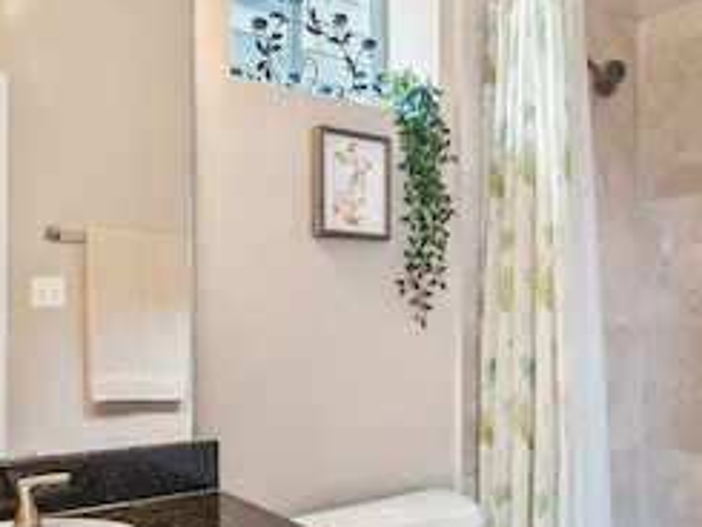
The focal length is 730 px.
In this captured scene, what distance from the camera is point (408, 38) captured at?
6.79 feet

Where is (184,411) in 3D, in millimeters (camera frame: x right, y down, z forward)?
(-329, 310, 1497)

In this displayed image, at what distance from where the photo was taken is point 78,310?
144cm

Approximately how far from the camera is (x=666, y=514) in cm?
211

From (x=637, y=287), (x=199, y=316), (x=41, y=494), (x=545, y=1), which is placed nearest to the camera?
(x=41, y=494)

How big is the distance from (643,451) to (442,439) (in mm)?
796

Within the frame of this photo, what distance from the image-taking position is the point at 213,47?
1.66 m

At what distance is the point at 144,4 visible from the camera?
5.21 ft

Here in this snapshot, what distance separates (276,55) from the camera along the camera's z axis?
6.16 ft

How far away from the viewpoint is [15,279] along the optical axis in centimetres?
139

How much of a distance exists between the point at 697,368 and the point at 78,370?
5.54 feet

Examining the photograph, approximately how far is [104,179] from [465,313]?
0.93 metres

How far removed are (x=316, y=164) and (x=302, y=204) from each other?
0.10 m

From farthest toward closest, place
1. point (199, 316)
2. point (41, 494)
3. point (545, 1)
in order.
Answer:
point (545, 1), point (199, 316), point (41, 494)

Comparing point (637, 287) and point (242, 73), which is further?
point (637, 287)

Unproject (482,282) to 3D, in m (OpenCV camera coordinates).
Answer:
(0.36, 0.06, 1.93)

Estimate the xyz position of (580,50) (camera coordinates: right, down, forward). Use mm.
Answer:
(593, -525, 1897)

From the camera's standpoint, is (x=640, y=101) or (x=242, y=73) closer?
(x=242, y=73)

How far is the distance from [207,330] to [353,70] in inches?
31.9

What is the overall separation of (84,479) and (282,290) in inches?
22.6

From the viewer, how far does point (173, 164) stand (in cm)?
156

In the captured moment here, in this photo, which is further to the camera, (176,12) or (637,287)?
(637,287)

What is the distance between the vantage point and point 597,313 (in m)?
1.76
